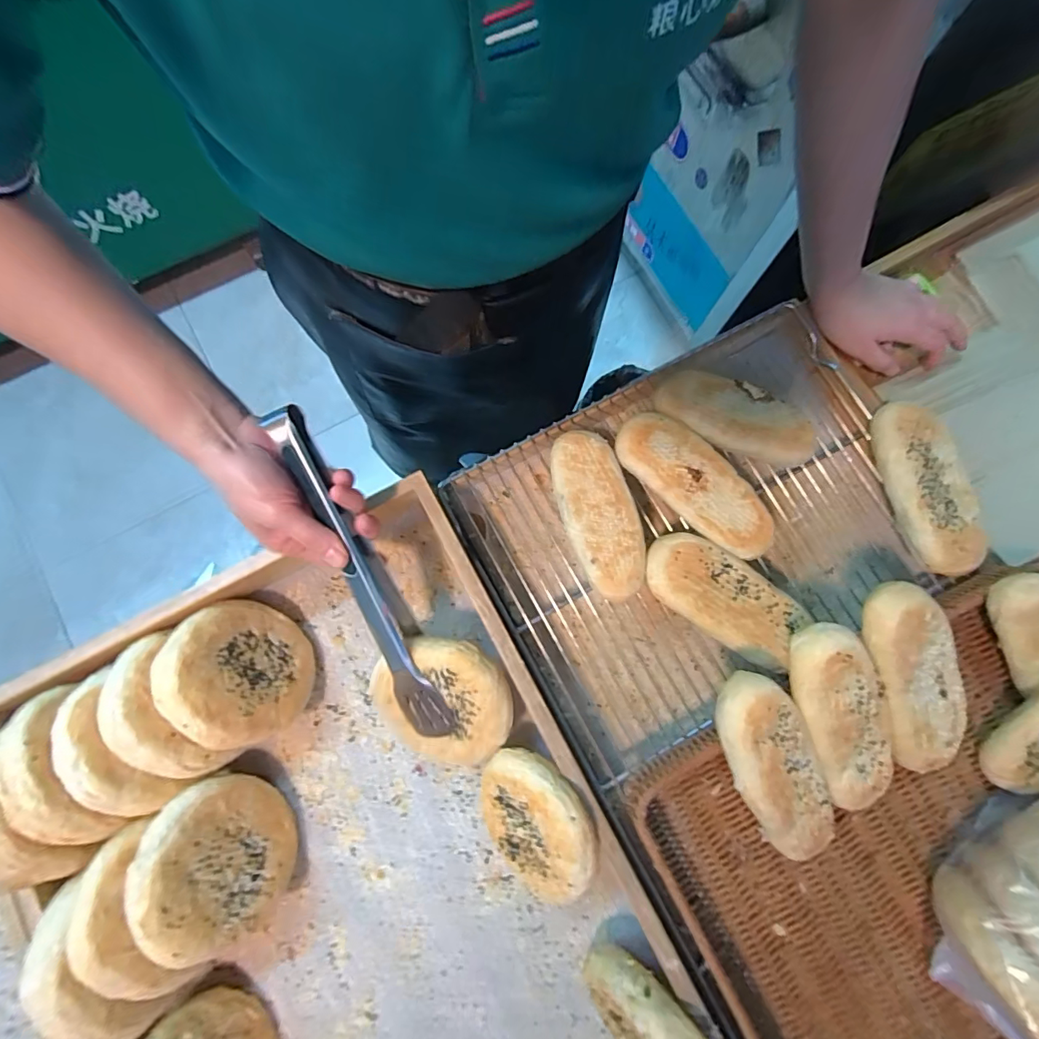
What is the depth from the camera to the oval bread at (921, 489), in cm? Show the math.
Edges: (895, 402), (962, 576)
Actual span across the line of sight ≈ 16.3 cm
Span in the image = √((962 − 895)² + (576 − 402)²) = 186 px
Focal length ≈ 490 px
Distance from the camera = focal length × actual span / span in the image = 490 × 16.3 / 186 = 42.9 cm
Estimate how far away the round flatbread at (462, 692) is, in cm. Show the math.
Edges: (371, 702), (514, 702)
Actual span across the line of sight ≈ 11.5 cm
Span in the image = 514 − 371 = 143 px
Distance from the camera = focal length × actual span / span in the image = 490 × 11.5 / 143 = 39.4 cm
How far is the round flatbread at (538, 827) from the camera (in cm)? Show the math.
Edges: (492, 757), (586, 894)
Actual span across the line of sight ≈ 12.9 cm
Span in the image = √((586 − 492)² + (894 − 757)²) = 166 px
Distance from the camera = focal length × actual span / span in the image = 490 × 12.9 / 166 = 38.1 cm
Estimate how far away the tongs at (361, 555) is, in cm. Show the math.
Edges: (282, 410), (443, 737)
Actual span across the line of sight ≈ 27.7 cm
Span in the image = √((443 − 282)² + (737 − 410)²) = 364 px
Distance from the camera = focal length × actual span / span in the image = 490 × 27.7 / 364 = 37.3 cm
